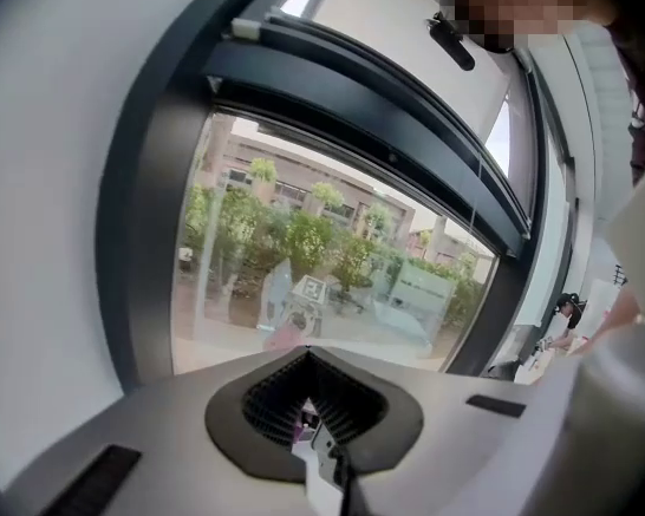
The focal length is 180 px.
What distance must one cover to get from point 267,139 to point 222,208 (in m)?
0.123

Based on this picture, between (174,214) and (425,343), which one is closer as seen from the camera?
(174,214)

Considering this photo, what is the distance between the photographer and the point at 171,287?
8.22 inches

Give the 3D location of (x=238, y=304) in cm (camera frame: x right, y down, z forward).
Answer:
(-15.2, 8.4, 29.6)

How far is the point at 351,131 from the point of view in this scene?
0.195 metres

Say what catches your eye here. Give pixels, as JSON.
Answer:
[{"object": "glass", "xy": [332, 269]}]

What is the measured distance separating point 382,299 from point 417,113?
34.4 centimetres

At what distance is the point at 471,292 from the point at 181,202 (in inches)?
29.51

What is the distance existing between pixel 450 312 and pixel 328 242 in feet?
1.505

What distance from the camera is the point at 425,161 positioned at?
0.706ft

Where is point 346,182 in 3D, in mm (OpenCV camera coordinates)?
(41, -126, 283)

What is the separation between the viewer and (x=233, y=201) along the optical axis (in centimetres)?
24.6

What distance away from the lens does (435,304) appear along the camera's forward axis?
0.442 m

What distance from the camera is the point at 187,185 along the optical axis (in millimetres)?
185

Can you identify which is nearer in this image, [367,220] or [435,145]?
[435,145]

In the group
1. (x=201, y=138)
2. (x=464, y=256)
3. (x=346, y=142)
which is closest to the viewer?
(x=201, y=138)

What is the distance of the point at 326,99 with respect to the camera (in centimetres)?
15.9

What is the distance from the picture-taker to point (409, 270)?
381mm
